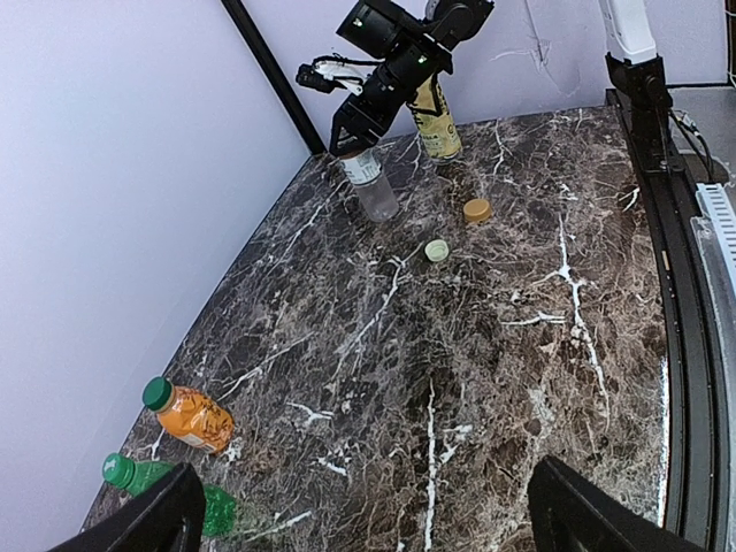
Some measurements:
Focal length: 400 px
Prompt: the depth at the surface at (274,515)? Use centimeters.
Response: 35.7 centimeters.

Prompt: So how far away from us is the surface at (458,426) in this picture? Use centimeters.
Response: 34.9 centimeters.

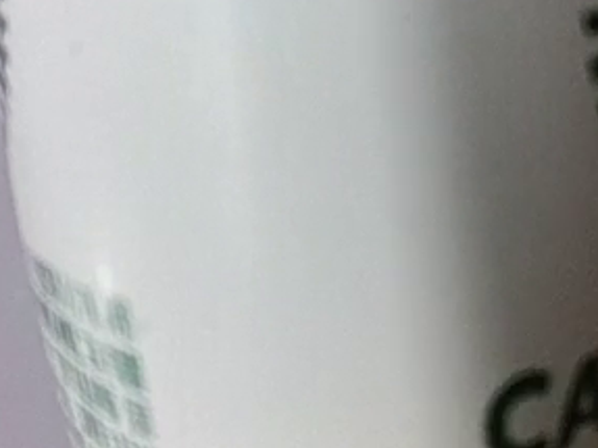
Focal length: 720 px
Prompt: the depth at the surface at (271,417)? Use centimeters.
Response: 5.3 centimeters.

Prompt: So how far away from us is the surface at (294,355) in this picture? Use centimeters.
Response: 5.1 centimeters.

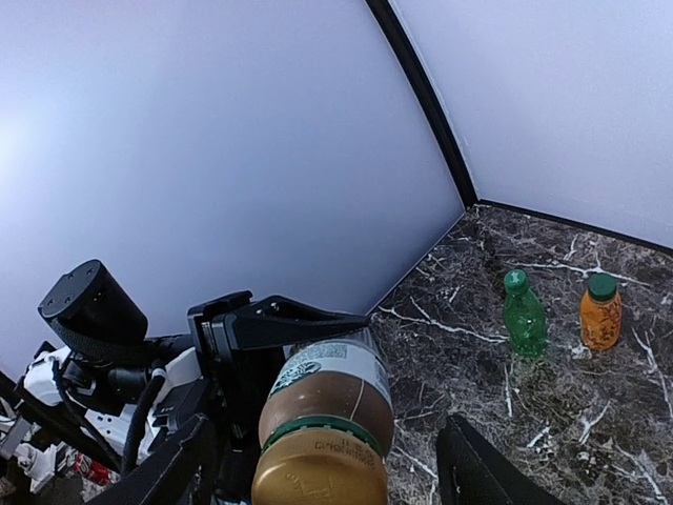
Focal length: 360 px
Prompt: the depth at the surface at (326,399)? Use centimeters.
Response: 11.6 centimeters.

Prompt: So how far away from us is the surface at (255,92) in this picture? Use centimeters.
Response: 55.8 centimeters.

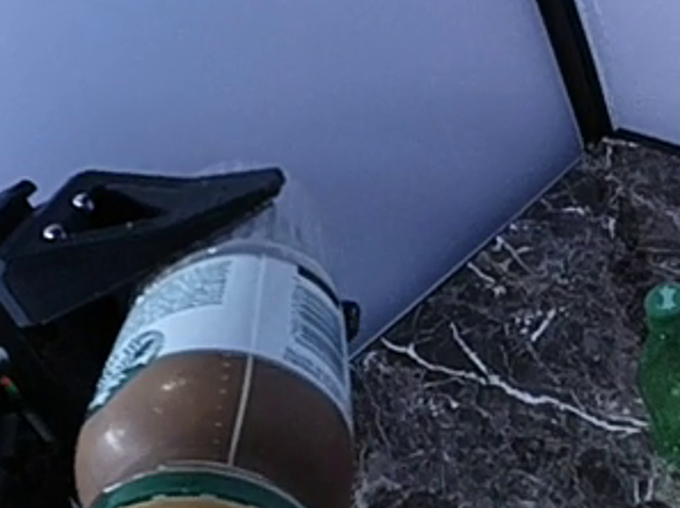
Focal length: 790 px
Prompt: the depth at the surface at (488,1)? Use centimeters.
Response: 77.2 centimeters.

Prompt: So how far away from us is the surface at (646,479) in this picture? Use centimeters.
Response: 53.3 centimeters.

